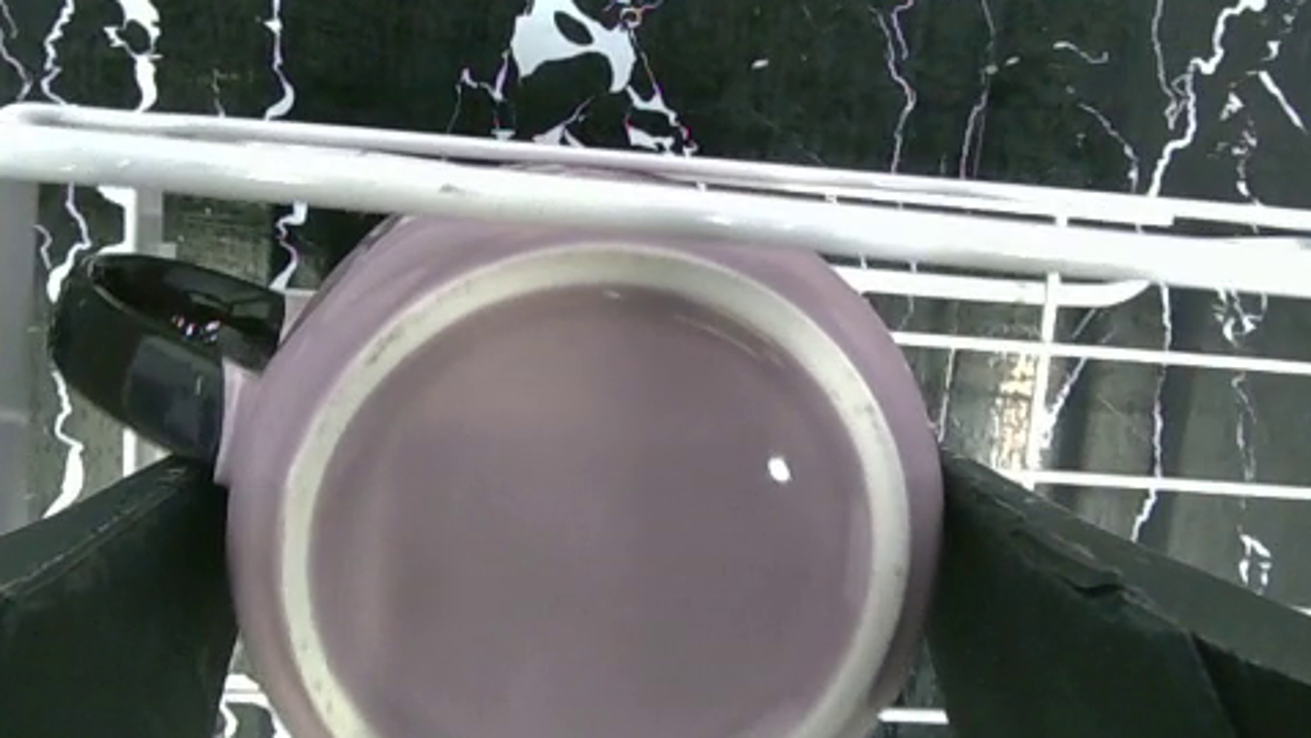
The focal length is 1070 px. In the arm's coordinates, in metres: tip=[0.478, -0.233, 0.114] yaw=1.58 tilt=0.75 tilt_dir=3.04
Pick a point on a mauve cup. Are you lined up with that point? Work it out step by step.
Mauve cup: at (582, 539)
Where the gripper would land if lowered vertically: (588, 461)
Error right in the image ≈ -0.004 m
Error up in the image ≈ 0.000 m
Image right, in the arm's axes = (cos(yaw), sin(yaw)) = (cos(1.58), sin(1.58)) = (-0.009, 1.000)
Image up, in the arm's axes = (-sin(yaw), cos(yaw)) = (-1.000, -0.009)
Move = error right × image right + error up × image up = -0.004 × (-0.009, 1.000) + 0.000 × (-1.000, -0.009) = (0.000, -0.004) m
Target = tip + move = (0.478, -0.233) + (0.000, -0.004) = (0.478, -0.237) m
Length of the move = √(0.000² + (-0.004)²) = 0.004 m
Lined up (within 0.02 m)? 0.004 < 0.02, so yes
